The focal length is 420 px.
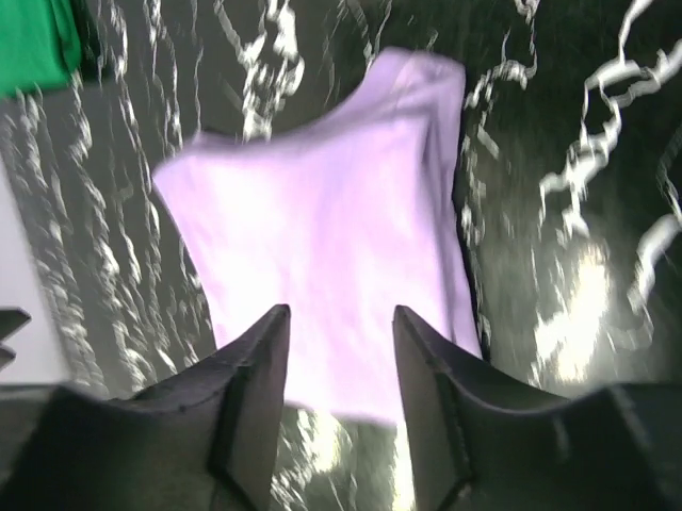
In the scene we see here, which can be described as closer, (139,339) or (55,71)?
(55,71)

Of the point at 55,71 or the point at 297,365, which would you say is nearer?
the point at 297,365

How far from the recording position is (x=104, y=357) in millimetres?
613

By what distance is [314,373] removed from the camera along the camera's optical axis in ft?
1.086

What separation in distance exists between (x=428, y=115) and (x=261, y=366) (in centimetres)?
17.3

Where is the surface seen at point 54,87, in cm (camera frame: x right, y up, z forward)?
(-31.4, 18.6, 44.5)

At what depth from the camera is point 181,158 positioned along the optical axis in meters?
0.322

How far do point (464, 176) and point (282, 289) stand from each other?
0.154m

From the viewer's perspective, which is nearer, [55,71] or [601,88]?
[601,88]

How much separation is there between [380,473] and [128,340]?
0.379m

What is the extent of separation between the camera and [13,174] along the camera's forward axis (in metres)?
0.578

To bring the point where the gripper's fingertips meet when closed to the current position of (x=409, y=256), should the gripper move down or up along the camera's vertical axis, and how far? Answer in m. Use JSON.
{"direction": "up", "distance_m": 0.022}

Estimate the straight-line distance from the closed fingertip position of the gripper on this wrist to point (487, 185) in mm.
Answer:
134

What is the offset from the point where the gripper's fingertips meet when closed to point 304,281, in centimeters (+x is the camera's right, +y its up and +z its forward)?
(-2.7, 0.4, 14.7)

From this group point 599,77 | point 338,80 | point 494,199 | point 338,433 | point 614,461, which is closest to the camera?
point 614,461

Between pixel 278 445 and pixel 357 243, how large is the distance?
0.937ft

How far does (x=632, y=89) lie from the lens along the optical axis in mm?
187

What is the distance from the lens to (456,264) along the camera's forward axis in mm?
246

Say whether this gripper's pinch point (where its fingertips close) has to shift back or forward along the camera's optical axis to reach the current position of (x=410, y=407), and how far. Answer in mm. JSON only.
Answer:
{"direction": "back", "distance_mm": 32}

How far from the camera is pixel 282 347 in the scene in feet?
0.449

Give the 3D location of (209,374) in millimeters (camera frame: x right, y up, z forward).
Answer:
(-28, -24, 86)

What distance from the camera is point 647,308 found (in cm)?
21.2

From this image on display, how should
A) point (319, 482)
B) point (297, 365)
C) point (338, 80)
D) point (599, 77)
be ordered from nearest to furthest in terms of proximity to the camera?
1. point (599, 77)
2. point (338, 80)
3. point (297, 365)
4. point (319, 482)

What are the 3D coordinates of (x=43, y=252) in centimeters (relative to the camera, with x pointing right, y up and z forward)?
(-44.9, 1.1, 61.3)

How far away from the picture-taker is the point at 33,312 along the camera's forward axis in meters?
0.687

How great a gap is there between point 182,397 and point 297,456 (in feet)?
1.315

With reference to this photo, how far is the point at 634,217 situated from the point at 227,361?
20.5cm
